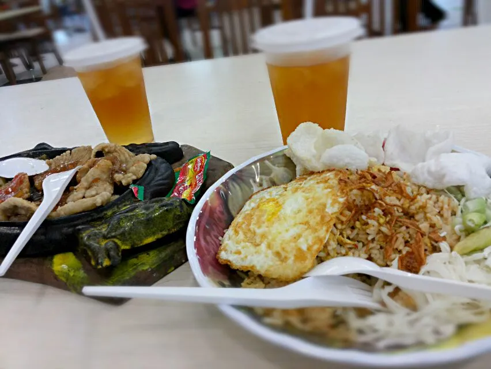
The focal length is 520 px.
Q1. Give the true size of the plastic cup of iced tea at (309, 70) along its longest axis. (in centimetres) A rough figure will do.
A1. 11

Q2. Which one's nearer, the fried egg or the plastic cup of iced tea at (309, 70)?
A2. fried egg

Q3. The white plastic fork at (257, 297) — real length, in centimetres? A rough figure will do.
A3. 17

